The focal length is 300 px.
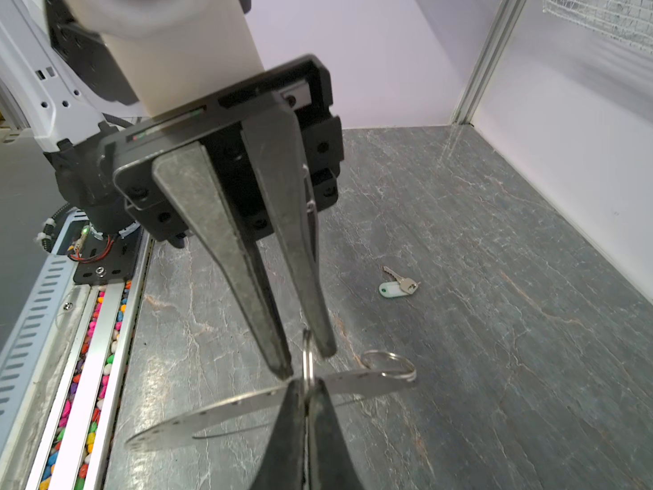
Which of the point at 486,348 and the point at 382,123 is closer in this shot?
the point at 486,348

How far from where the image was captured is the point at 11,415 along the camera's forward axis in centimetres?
28.4

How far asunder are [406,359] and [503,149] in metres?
0.56

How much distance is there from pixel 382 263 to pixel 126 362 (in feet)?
1.15

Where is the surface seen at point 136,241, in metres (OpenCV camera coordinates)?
(-0.276, -0.006, 0.416)

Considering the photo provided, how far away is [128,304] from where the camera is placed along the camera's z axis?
0.37 meters

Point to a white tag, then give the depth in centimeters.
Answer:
(397, 285), 43.7 centimeters

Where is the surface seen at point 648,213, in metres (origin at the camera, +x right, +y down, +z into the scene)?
(0.485, -0.047, 0.494)

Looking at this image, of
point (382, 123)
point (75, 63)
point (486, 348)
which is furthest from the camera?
point (382, 123)

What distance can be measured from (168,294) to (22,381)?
0.519ft

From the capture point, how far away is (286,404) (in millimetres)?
83

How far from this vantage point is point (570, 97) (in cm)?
57.7

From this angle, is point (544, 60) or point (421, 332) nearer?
point (421, 332)

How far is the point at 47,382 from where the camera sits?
0.995 feet

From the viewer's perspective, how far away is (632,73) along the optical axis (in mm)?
492

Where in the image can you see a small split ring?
(306, 356)

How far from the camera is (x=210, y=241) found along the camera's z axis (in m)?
0.10

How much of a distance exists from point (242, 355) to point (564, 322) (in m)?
0.42

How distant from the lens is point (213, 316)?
0.37 m
